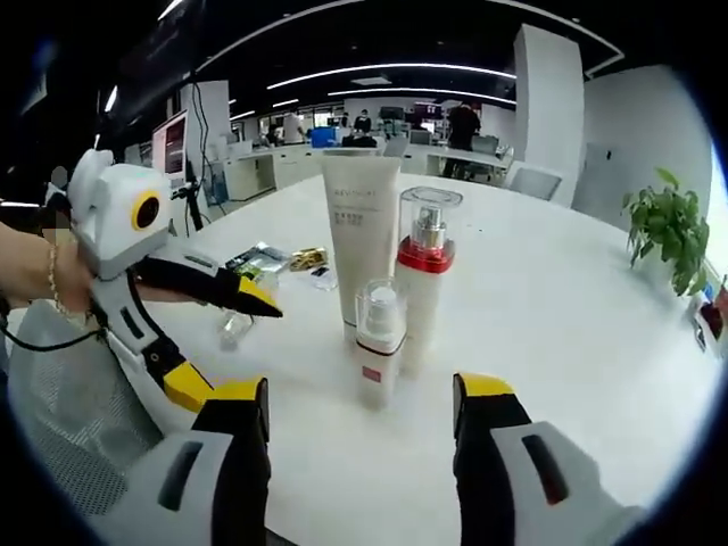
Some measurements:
* **farthest of the short white bottle at (380, 300) and the white tube at (360, 182):** white tube
* **true width of the short white bottle at (380, 300) (centimeters):** 2.9
